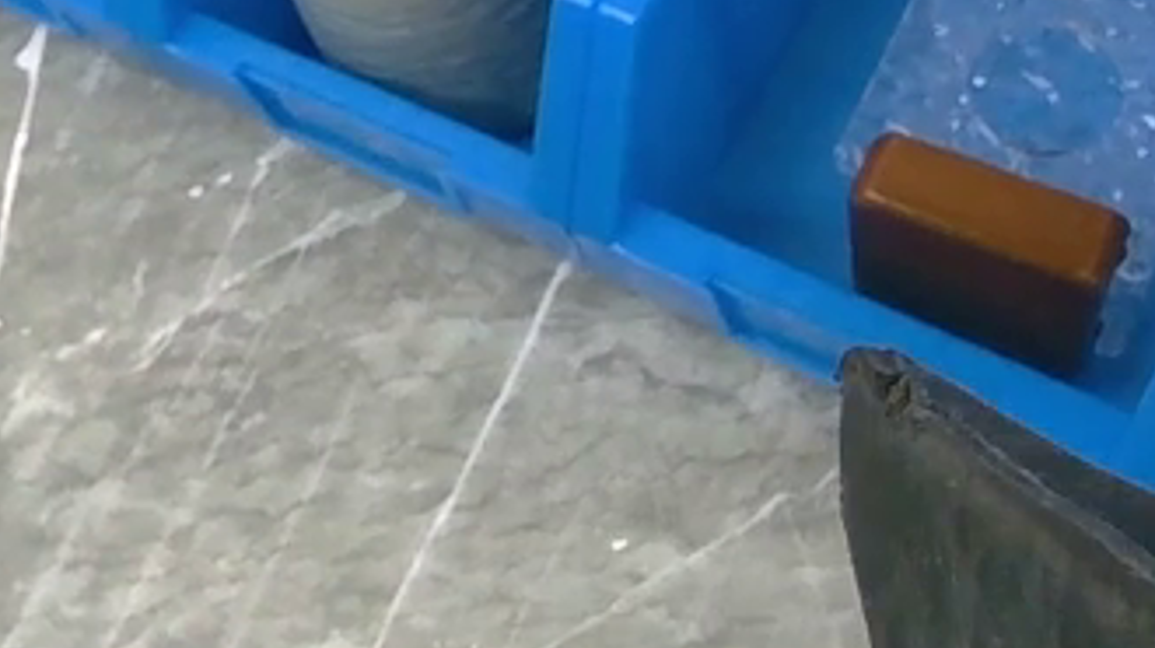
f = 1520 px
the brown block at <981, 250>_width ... 5.8 cm
